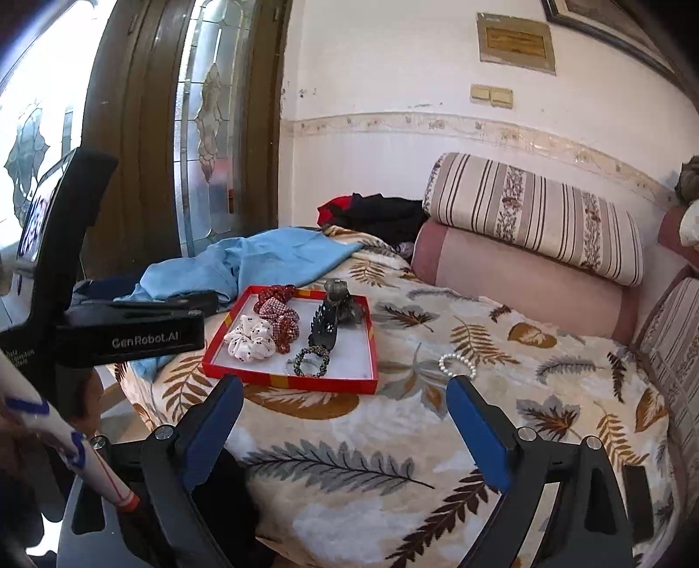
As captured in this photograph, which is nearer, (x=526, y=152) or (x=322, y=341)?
(x=322, y=341)

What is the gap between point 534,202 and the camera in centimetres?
59.8

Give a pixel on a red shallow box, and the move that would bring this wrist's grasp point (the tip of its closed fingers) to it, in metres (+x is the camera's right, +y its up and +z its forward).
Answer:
[288,382], offset (-0.080, -0.077, 0.230)

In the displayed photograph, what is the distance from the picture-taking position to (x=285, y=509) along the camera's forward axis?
0.713ft

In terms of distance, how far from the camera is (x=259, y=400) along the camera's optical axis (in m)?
0.339

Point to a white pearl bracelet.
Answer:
[457, 365]

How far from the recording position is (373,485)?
9.66 inches

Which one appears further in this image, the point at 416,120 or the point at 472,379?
the point at 416,120

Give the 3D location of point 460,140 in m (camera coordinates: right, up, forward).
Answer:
(0.445, 0.624, 0.831)

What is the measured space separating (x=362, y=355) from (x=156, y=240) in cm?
98.4

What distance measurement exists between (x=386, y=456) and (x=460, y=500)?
0.353 ft

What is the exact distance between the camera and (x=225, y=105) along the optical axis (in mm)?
897

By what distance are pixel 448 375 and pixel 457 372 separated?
2.3cm

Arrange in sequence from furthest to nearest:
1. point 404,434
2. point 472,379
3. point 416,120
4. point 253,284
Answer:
point 416,120 → point 253,284 → point 472,379 → point 404,434

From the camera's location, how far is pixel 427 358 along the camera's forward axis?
453 millimetres

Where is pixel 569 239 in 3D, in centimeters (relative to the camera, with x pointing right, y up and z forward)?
(60.7, 17.0, 52.1)

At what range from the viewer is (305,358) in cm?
42.5

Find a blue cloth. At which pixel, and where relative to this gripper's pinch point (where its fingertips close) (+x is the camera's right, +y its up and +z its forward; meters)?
(245, 262), offset (-0.260, 0.138, 0.531)

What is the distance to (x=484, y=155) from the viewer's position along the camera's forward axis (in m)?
0.802

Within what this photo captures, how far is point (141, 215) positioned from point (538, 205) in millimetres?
1378

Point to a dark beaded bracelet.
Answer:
(311,361)

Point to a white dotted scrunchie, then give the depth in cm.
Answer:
[250,341], 40.3 cm
